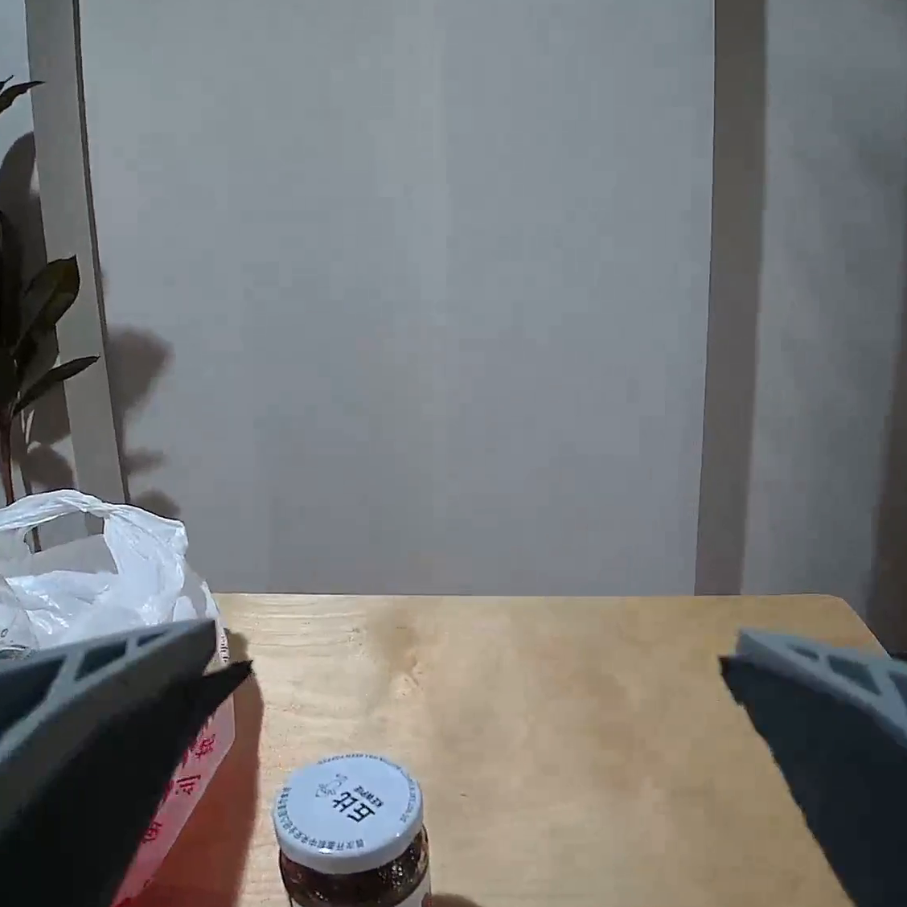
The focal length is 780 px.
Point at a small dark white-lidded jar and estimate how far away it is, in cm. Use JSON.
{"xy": [352, 834], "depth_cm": 26.8}
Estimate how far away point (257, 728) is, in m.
0.470
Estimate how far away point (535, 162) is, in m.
1.428
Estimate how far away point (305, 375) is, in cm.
173.2
